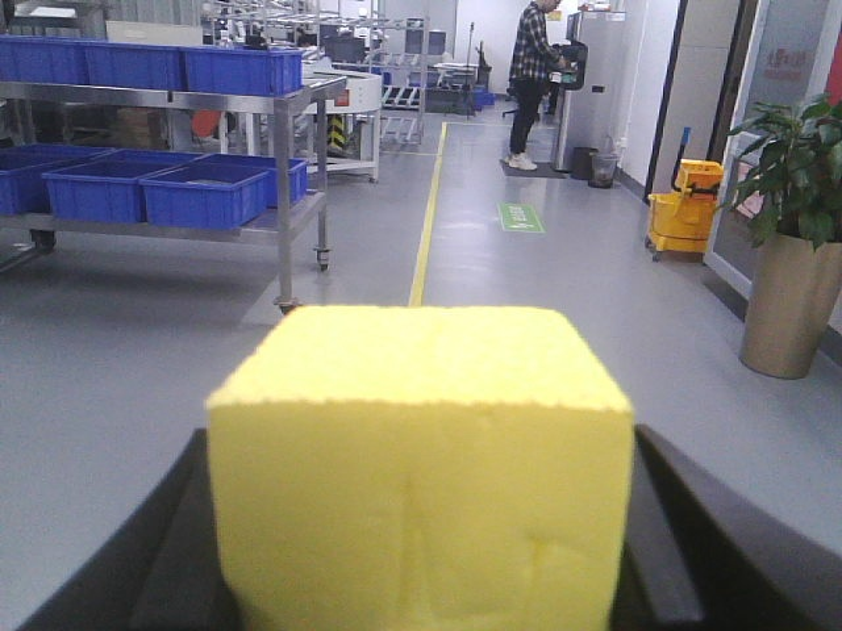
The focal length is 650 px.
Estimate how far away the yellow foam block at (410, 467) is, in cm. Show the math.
Real span: about 5.0 cm
Endpoints: (209, 467), (632, 467)
Span in the image = 632 - 209 = 423 px
Depth = focal length * real span / span in the image = 650 * 5.0 / 423 = 7.7 cm
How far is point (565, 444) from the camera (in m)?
0.075
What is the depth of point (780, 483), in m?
1.771
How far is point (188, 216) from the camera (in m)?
2.357
